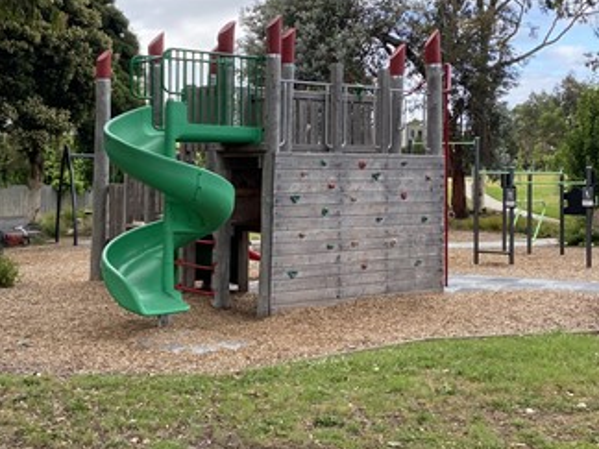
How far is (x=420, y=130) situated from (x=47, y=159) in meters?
19.5

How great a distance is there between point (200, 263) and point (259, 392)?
584 centimetres

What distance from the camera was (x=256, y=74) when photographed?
10.6 metres

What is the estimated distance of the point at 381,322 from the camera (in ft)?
32.7

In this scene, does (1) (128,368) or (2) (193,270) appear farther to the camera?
(2) (193,270)

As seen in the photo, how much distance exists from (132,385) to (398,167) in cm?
575

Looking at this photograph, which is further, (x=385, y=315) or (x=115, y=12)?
(x=115, y=12)

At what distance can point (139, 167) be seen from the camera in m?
8.91

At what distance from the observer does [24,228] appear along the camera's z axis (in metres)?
23.2

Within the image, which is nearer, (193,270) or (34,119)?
(193,270)

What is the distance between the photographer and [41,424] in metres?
5.71

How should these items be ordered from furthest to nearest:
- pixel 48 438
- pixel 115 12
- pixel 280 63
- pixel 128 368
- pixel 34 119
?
pixel 115 12, pixel 34 119, pixel 280 63, pixel 128 368, pixel 48 438

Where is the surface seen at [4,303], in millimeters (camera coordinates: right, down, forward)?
(-3805, 1018, 11149)

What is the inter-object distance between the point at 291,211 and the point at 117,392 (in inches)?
162

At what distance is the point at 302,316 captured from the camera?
10.0 metres

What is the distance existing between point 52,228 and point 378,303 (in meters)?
18.1

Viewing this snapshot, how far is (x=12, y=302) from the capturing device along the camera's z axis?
11.3 m

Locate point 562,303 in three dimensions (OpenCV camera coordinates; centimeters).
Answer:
(332, 99, 1110)

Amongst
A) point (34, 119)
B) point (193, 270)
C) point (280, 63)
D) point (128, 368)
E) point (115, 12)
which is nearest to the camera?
point (128, 368)

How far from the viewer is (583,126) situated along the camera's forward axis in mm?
22114

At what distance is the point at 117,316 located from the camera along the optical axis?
10.1 meters

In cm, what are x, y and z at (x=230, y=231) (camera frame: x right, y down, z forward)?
(-89, 9, 1103)

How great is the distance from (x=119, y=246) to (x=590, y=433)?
605 cm
